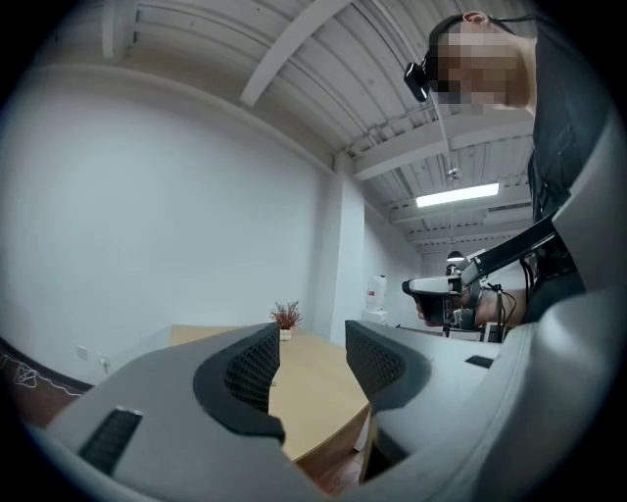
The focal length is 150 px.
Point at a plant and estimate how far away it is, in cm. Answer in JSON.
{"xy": [290, 318], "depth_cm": 95.6}
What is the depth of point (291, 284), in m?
1.478
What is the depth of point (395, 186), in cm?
274.3
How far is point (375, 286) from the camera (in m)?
1.970
